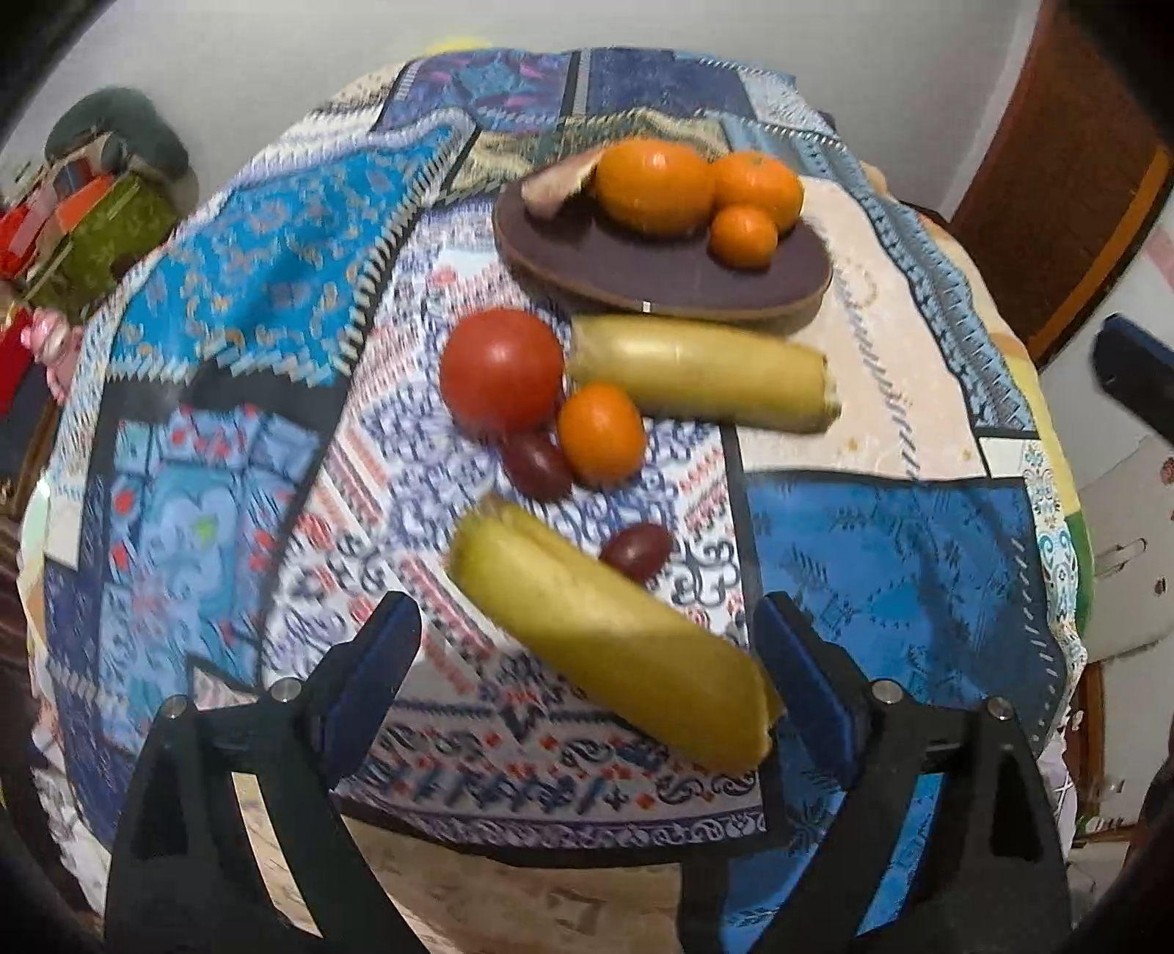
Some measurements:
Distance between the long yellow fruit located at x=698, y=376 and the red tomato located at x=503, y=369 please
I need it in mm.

70 mm.

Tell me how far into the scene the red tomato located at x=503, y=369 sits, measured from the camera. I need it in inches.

5.9 in.

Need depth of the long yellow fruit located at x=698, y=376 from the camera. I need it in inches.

6.3 in.

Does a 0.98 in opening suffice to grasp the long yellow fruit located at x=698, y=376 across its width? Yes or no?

No.

